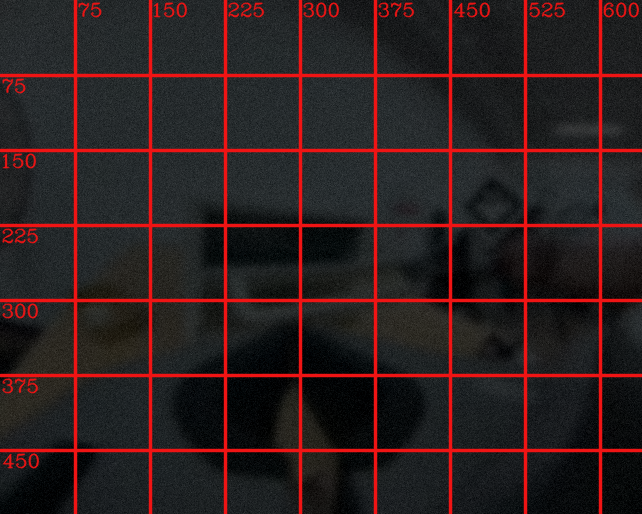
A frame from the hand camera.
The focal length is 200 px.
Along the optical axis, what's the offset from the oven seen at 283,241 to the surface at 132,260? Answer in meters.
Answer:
Around 0.184 m.
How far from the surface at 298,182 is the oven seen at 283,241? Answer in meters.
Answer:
Around 0.981 m.
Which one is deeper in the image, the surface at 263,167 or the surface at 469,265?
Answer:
The surface at 263,167.
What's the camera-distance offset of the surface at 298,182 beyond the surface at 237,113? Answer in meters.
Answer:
Around 0.333 m.
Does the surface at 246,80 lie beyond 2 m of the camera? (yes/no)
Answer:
No.
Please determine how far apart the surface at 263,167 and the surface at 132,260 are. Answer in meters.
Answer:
Around 0.840 m.
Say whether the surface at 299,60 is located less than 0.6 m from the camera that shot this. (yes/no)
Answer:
No.
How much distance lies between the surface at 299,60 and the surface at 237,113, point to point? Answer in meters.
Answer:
Around 0.627 m.
